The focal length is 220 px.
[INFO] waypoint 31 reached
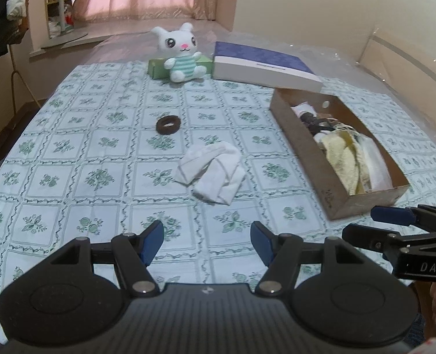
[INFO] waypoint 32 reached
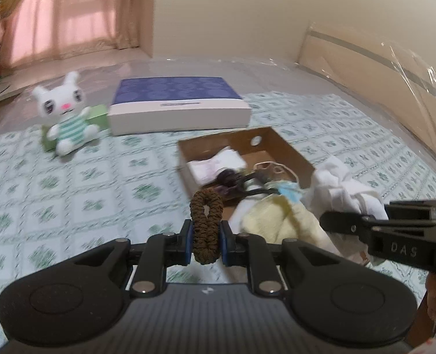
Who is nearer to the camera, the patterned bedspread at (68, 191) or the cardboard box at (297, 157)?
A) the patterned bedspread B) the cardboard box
A

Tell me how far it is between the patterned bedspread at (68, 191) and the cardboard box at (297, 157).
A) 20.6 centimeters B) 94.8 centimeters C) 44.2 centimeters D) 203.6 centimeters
C

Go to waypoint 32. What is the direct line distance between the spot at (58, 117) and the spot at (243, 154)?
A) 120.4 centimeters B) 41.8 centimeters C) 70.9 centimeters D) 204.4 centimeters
B

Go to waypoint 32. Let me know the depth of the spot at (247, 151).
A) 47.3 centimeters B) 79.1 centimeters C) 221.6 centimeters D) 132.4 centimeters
A

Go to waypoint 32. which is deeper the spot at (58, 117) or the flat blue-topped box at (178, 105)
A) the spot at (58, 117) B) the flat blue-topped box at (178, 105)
B

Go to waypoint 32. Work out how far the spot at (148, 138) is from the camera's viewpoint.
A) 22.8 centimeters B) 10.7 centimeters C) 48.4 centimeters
C

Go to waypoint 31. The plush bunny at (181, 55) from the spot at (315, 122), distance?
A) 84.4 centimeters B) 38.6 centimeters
B

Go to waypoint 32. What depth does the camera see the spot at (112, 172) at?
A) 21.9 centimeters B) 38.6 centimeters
B

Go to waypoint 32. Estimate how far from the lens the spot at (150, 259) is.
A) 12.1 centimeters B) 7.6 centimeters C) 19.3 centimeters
B

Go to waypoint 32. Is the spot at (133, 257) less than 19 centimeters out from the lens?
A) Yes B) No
A

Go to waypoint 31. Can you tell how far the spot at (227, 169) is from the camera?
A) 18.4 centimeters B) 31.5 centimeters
B

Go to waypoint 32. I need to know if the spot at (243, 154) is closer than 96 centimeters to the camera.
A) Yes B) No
A

